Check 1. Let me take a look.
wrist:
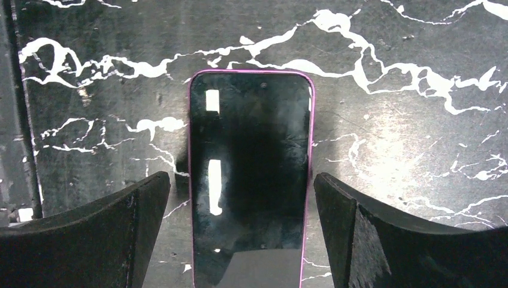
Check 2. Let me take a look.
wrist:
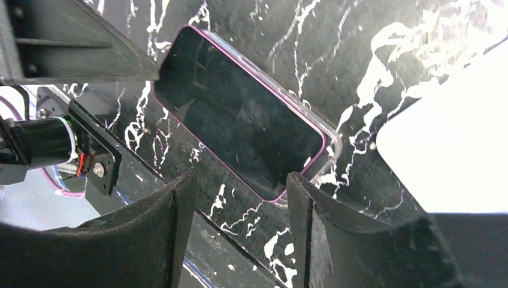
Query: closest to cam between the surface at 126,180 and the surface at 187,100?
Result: surface at 187,100
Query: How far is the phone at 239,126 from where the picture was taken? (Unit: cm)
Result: 19.8
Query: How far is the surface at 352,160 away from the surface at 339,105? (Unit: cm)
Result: 3.9
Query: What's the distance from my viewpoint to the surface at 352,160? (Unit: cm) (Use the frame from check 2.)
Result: 18.1
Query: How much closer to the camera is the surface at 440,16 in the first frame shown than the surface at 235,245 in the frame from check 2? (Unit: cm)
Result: 11.1
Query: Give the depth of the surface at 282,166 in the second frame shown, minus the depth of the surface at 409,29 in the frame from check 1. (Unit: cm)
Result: 4.5
